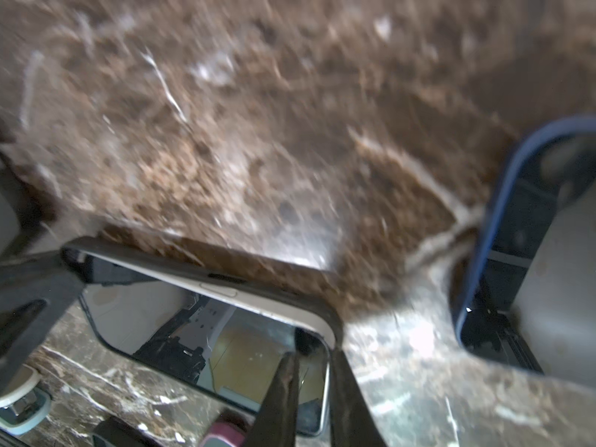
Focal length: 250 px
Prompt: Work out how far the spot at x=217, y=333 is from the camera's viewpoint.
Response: About 12.8 cm.

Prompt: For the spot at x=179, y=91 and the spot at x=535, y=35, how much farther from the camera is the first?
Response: About 3.9 cm.

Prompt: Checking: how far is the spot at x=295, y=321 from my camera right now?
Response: About 9.9 cm.

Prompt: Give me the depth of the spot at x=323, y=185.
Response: About 8.9 cm.

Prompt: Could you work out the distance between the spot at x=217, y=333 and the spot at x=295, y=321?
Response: About 5.1 cm.

